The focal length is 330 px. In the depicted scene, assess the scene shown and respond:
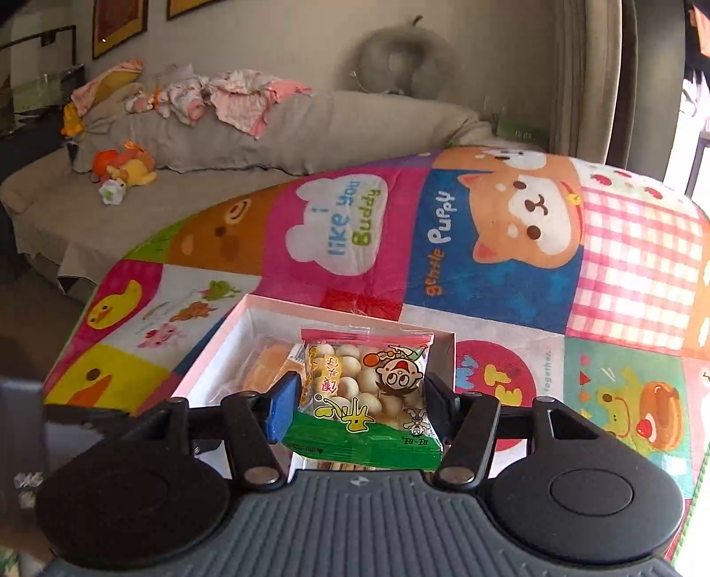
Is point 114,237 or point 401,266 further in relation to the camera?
point 114,237

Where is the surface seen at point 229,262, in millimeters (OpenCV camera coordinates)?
(-186, -52, 447)

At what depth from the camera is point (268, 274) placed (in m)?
0.438

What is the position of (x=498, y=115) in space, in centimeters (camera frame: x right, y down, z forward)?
(42.3, -56.2, 83.8)

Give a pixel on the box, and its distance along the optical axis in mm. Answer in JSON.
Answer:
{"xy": [213, 355], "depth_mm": 254}

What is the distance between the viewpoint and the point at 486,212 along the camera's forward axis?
1.129 feet

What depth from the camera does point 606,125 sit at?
18.19 inches

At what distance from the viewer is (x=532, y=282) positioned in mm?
335

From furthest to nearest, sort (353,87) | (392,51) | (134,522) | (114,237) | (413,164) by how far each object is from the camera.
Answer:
1. (353,87)
2. (392,51)
3. (114,237)
4. (413,164)
5. (134,522)

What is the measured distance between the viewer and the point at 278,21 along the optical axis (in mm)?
936

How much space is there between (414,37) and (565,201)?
88.1 centimetres

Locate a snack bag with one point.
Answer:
(365, 394)

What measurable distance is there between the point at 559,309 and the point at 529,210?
11.8 centimetres

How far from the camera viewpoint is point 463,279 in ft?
1.181

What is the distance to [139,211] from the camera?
856 millimetres

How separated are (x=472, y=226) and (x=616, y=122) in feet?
1.679

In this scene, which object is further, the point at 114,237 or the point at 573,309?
the point at 114,237

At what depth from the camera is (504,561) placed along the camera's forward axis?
34 mm

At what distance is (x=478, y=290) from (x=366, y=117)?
759 millimetres
